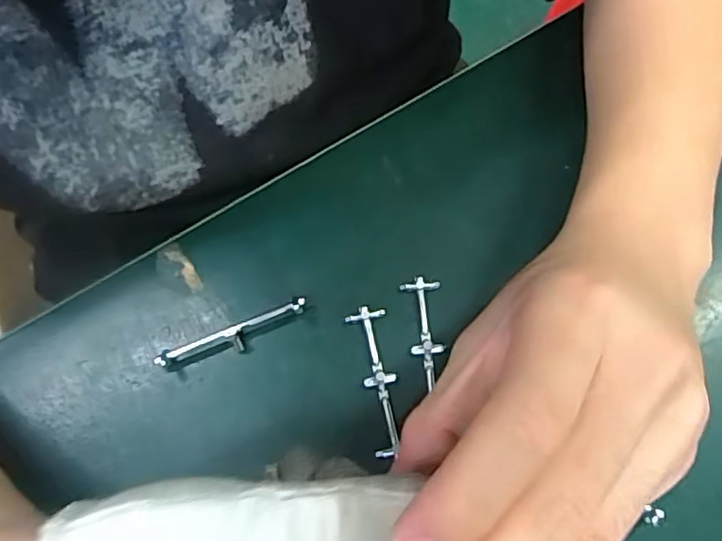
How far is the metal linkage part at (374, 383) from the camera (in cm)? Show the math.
Edge pixels: (360, 306), (395, 457)
True size ≈ 7.2 cm
Size in the image = √((395 - 360)² + (457 - 306)²) = 155 px
Focal length ≈ 610 px
Depth = focal length · true size / size in the image = 610 · 7.2 / 155 = 28.3 cm
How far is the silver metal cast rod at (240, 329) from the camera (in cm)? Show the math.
Edge pixels: (158, 366), (308, 305)
True size ≈ 7.6 cm
Size in the image = √((308 - 158)² + (366 - 305)²) = 162 px
Depth = focal length · true size / size in the image = 610 · 7.6 / 162 = 28.6 cm
